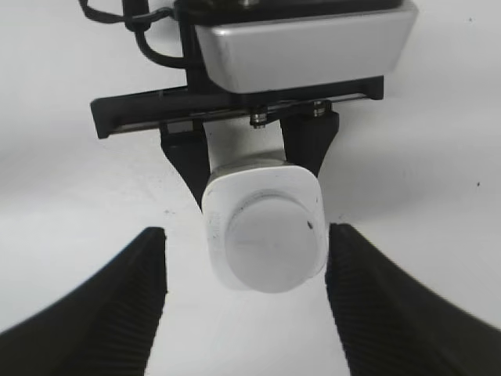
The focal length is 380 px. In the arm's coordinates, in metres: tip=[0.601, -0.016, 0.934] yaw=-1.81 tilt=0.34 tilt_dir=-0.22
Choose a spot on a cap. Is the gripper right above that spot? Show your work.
Cap: at (268, 241)
Spot straight below the gripper: (247, 234)
Error right in the image ≈ 0.008 m
Error up in the image ≈ -0.003 m
Image right, in the arm's axes = (cos(yaw), sin(yaw)) = (cos(-1.81), sin(-1.81)) = (-0.237, -0.972)
Image up, in the arm's axes = (-sin(yaw), cos(yaw)) = (0.972, -0.237)
Move = error right × image right + error up × image up = 0.008 × (-0.237, -0.972) + (-0.003) × (0.972, -0.237) = (-0.005, -0.007) m
Goal = tip + move = (0.601, -0.016) + (-0.005, -0.007) = (0.596, -0.023) m
Distance to move = √((-0.005)² + (-0.007)²) = 0.009 m
Lined up (within 0.02 m)? 0.009 < 0.02, so yes
